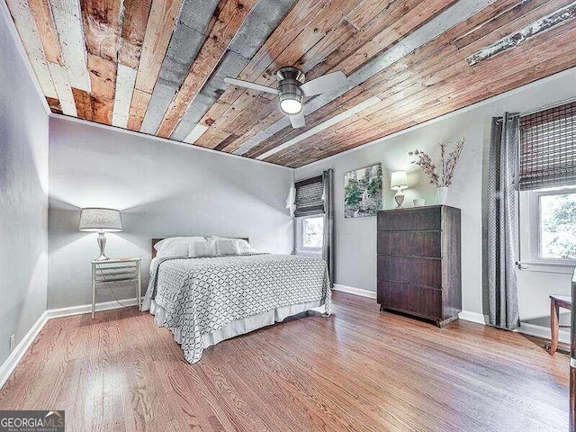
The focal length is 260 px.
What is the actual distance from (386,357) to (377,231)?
175cm

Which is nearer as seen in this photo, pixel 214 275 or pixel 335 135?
pixel 214 275

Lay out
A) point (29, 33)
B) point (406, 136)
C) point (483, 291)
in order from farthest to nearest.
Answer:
point (406, 136) → point (483, 291) → point (29, 33)

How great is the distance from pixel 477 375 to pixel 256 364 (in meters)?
1.66

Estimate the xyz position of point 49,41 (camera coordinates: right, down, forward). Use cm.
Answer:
(-194, -142, 212)

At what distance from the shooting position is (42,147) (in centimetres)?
300

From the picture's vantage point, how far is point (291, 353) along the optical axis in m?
2.28

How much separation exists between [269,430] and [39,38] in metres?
3.26

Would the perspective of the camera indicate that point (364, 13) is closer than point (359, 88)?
Yes

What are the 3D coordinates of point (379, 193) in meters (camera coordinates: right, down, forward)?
(1.45, -0.37, 4.15)

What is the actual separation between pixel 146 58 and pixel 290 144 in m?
2.43

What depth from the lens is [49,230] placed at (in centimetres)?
324

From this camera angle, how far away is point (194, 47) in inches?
84.0

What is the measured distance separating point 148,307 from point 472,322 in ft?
13.1

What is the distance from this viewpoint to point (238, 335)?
2.66 metres

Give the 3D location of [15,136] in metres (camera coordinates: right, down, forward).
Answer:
(-2.17, -0.63, 2.07)

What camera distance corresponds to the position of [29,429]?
4.64ft

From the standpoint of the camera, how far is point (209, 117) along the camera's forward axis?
3369 mm

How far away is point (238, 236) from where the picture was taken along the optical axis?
4.89m

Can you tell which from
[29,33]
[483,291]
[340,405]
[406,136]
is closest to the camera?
[340,405]

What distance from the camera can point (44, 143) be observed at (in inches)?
122

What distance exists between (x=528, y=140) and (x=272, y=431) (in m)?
3.51

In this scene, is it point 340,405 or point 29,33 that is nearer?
point 340,405
